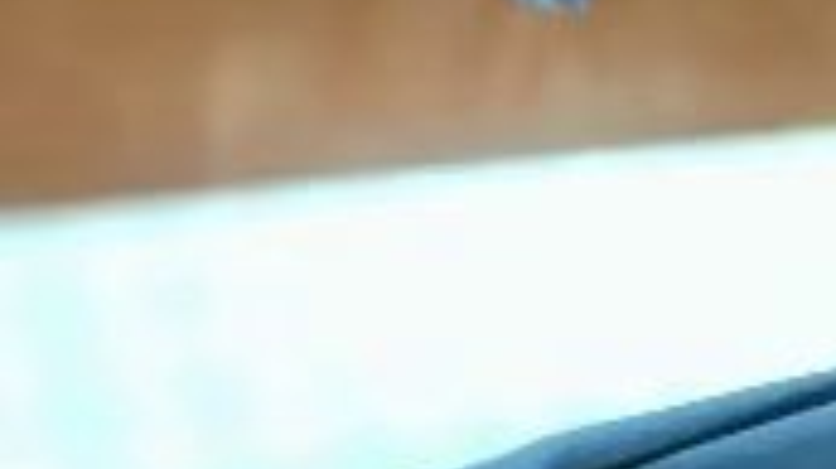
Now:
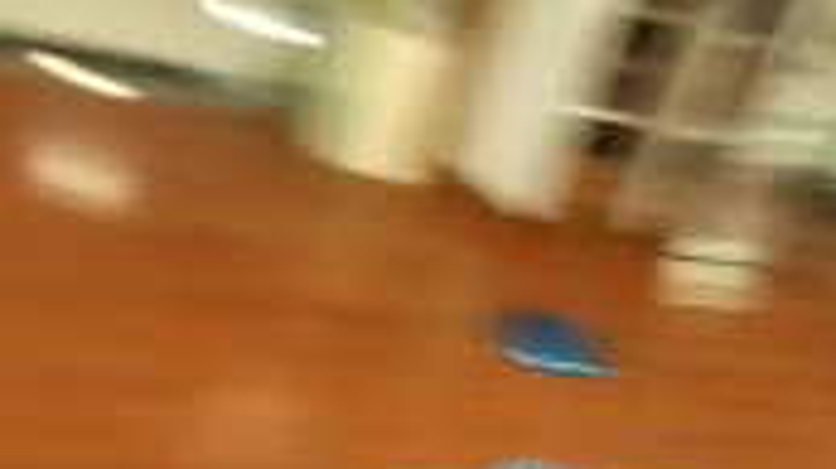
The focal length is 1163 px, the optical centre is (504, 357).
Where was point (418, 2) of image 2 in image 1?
out of view
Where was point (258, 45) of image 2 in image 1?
out of view
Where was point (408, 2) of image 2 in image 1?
out of view
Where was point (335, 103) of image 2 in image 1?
out of view
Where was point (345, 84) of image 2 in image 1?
out of view
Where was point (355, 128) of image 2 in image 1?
out of view
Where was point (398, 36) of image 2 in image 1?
out of view
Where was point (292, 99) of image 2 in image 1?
out of view
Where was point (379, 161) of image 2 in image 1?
out of view
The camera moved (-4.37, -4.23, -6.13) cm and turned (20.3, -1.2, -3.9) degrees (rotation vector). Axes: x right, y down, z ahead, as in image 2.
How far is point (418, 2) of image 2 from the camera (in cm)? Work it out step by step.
Match in image 1: out of view, so can't triangulate
Estimated depth ~ 64.7 cm
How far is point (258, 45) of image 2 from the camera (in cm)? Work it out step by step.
Match in image 1: out of view, so can't triangulate
Estimated depth ~ 68.4 cm
